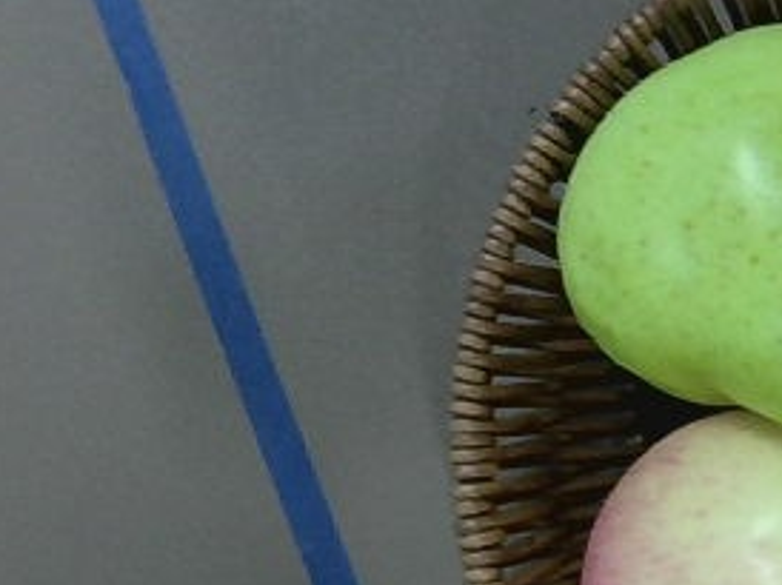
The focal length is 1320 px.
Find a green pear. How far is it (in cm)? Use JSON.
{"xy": [749, 224], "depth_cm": 22.3}
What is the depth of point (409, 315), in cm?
30.5
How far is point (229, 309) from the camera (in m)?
0.306
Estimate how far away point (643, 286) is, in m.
0.234
